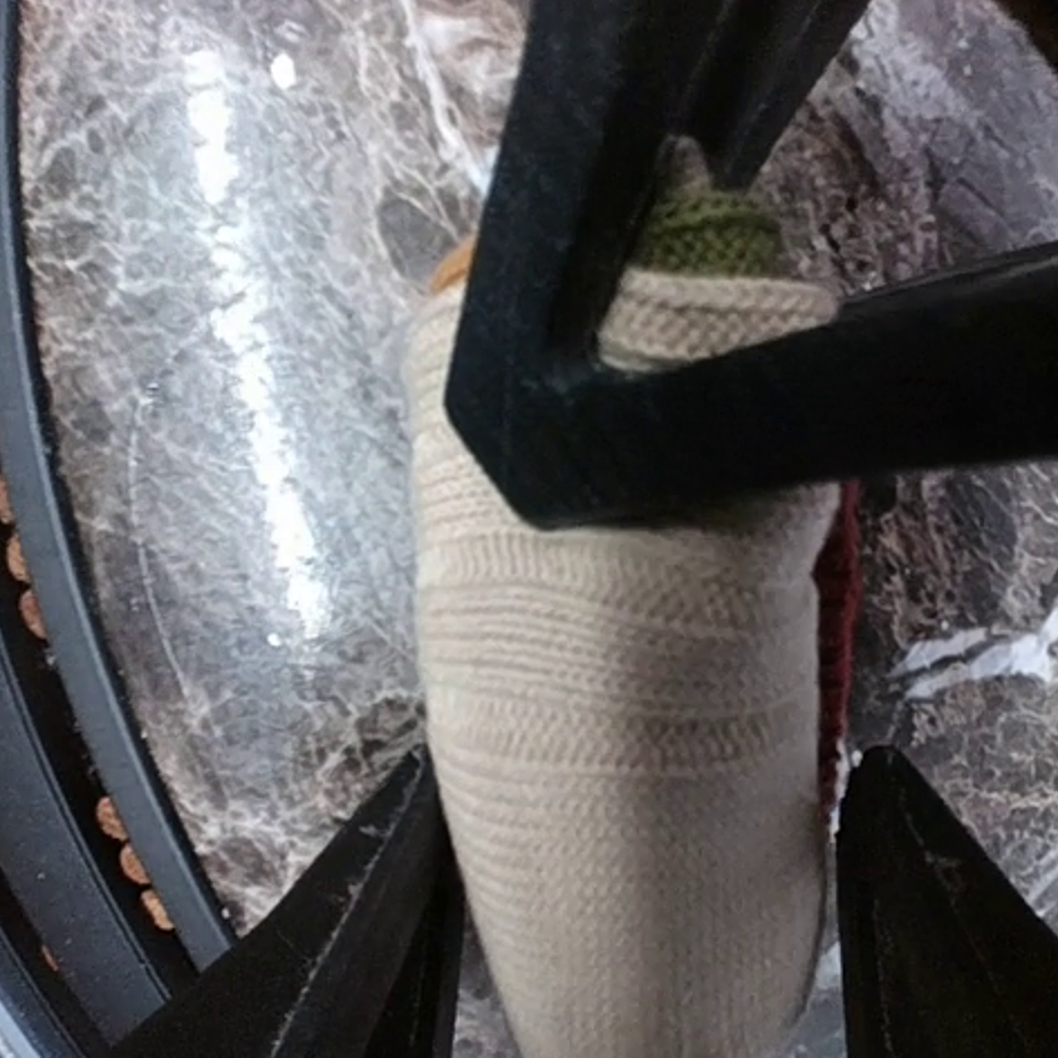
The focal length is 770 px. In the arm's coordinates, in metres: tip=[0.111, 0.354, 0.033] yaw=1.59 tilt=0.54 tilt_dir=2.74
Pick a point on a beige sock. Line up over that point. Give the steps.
Beige sock: at (624, 693)
Where the gripper would land: (654, 795)
Error right in the picture ≈ -0.007 m
Error up in the picture ≈ 0.017 m
Picture right, in the arm's axes = (cos(yaw), sin(yaw)) = (cos(1.59), sin(1.59)) = (-0.019, 1.000)
Picture up, in the arm's axes = (-sin(yaw), cos(yaw)) = (-1.000, -0.019)
Move = error right × picture right + error up × picture up = -0.007 × (-0.019, 1.000) + 0.017 × (-1.000, -0.019) = (-0.017, -0.007) m
Goal = tip + move = (0.111, 0.354) + (-0.017, -0.007) = (0.094, 0.347) m
Length of the move = √((-0.017)² + (-0.007)²) = 0.018 m
Lined up to begin with (within 0.02 m)? 0.018 < 0.02, so yes
